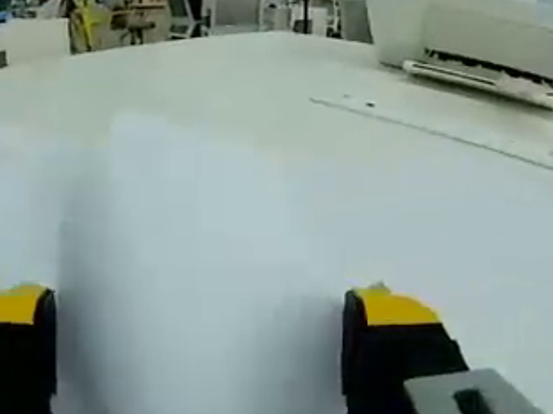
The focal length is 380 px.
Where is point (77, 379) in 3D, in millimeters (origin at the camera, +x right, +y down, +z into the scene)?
(-55, 55, 93)

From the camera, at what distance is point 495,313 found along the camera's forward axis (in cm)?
13.0

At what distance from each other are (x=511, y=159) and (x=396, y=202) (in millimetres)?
146

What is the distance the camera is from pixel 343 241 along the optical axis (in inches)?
6.67

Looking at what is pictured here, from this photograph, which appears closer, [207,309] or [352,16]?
[207,309]

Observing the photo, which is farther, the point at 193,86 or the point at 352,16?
the point at 352,16

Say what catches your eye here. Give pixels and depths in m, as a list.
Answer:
- sheet (214, 373): 0.106 m
- printer (491, 41): 0.495 m

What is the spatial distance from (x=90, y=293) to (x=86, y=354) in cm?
2.9

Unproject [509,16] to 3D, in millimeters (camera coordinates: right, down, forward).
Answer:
(384, -260, 450)

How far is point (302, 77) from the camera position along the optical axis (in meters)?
0.459

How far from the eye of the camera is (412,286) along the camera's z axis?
145mm

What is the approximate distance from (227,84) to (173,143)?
0.585 ft

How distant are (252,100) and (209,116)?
0.064 meters

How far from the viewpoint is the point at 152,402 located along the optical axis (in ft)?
0.306

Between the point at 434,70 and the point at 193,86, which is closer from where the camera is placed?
the point at 193,86

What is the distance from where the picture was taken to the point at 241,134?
27.2 centimetres

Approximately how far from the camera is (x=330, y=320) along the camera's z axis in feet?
0.424

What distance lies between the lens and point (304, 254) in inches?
6.30
